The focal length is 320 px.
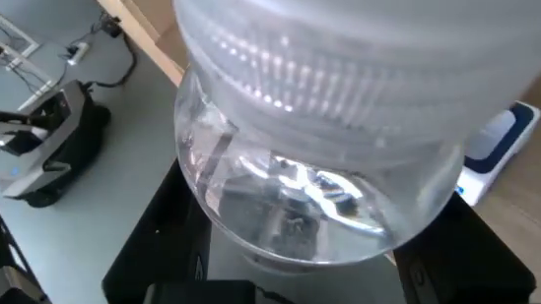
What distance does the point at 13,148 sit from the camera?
1.612 metres

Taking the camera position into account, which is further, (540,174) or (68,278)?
(68,278)

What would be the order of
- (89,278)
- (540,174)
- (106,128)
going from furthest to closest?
1. (106,128)
2. (89,278)
3. (540,174)

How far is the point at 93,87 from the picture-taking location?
1.892m

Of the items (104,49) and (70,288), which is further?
(104,49)

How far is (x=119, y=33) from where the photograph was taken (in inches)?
78.78

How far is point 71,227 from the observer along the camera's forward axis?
149.4cm

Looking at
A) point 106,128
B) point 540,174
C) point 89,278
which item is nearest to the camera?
point 540,174

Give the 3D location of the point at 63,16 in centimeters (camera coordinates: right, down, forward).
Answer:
(-161.7, -106.3, 241.9)

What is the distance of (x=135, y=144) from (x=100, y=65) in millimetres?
733

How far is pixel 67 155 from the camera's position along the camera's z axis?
1580mm

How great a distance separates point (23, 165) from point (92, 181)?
14.07 inches

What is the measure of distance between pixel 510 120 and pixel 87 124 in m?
1.746

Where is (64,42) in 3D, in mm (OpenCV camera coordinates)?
(-1480, -787, 2233)

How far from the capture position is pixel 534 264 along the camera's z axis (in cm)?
34.6

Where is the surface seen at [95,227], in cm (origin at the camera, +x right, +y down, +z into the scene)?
(-79.6, 34.4, 144.2)

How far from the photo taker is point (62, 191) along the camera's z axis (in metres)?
1.619

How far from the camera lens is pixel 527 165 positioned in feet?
1.285

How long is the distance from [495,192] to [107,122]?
1.767 metres

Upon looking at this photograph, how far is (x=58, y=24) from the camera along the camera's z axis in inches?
94.39

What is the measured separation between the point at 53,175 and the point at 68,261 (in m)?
0.435

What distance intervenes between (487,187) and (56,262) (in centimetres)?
168.4

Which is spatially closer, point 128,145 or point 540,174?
point 540,174
